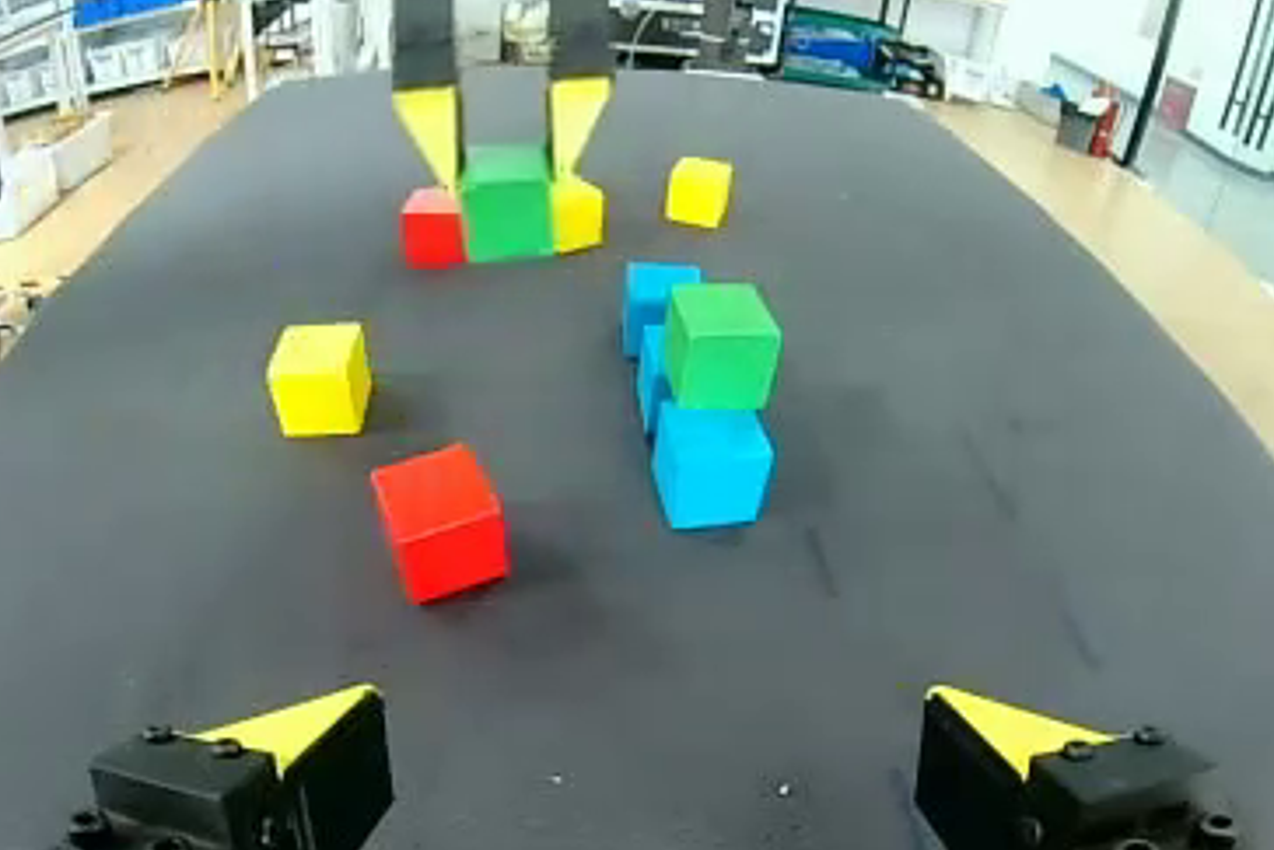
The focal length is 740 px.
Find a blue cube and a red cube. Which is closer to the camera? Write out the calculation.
Blue cube: at (708, 463), depth ≈ 22.3 cm
Red cube: at (435, 498), depth ≈ 19.6 cm
Compare the depths: 19.6 < 22.3
Closer: red cube
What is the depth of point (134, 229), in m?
0.364
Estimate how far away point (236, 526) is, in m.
0.213
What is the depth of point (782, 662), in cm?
20.3
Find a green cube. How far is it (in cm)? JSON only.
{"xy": [722, 341], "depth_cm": 21.9}
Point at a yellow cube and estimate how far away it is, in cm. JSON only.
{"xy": [320, 369], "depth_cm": 23.3}
